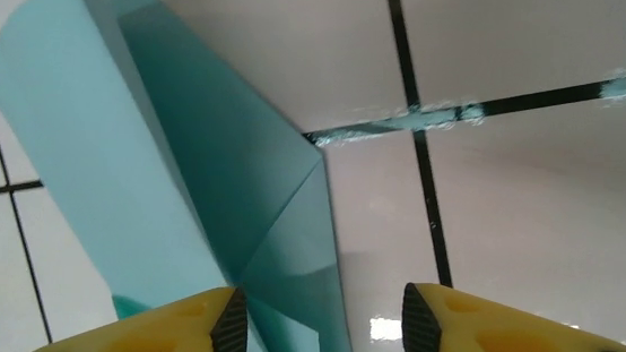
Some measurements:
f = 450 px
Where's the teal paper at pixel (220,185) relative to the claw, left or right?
Left.

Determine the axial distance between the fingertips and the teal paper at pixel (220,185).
Roughly 2.7in.

